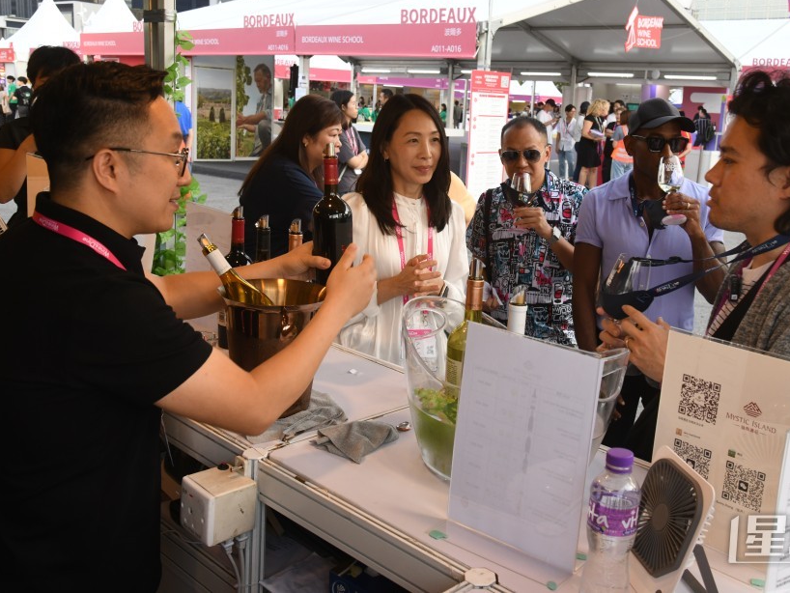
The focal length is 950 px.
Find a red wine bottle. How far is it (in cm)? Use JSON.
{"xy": [330, 218], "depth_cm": 201.4}
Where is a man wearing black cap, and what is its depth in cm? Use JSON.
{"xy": [644, 235], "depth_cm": 243.9}
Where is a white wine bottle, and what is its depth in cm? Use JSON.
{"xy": [462, 329], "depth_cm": 160.1}
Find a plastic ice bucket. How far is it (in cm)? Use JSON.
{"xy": [446, 395], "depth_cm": 153.1}
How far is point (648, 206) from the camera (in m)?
2.41
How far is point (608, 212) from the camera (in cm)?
248.8
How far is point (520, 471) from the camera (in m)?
1.34
